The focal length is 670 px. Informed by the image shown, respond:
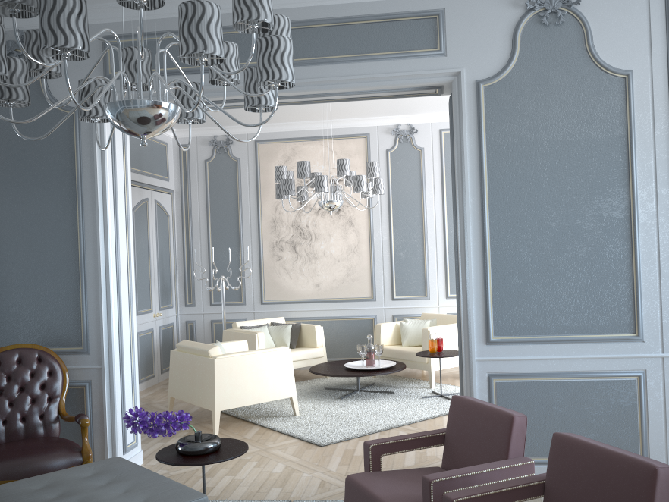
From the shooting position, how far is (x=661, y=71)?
3.51 m

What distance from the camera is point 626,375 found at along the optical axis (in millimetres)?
3531

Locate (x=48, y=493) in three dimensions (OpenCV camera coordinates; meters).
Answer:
(-1.13, 0.96, 2.68)

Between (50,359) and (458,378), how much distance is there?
3.97 meters

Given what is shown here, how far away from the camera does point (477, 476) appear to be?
7.86 ft

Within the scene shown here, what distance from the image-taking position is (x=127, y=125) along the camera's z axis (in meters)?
2.07

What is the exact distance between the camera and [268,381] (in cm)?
515

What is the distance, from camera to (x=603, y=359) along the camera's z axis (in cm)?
355

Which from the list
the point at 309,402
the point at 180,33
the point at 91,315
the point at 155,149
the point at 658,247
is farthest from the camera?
the point at 155,149

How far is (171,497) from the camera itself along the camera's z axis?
256 cm

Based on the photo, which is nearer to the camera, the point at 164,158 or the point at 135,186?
the point at 135,186

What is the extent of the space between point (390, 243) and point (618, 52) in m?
4.03

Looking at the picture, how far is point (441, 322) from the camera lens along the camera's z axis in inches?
266

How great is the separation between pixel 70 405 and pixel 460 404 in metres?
2.38

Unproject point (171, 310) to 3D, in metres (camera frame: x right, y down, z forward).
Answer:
(-1.80, 0.66, 7.51)

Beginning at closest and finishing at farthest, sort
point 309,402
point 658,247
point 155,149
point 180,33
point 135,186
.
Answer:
point 180,33 < point 658,247 < point 309,402 < point 135,186 < point 155,149

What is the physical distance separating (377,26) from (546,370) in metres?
2.10

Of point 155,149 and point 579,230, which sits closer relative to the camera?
point 579,230

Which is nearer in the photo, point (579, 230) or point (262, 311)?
point (579, 230)

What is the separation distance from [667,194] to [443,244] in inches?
150

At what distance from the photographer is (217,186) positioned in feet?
25.0

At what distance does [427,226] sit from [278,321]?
1902 millimetres

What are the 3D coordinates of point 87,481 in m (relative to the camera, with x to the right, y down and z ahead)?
(-1.02, 0.95, 2.81)
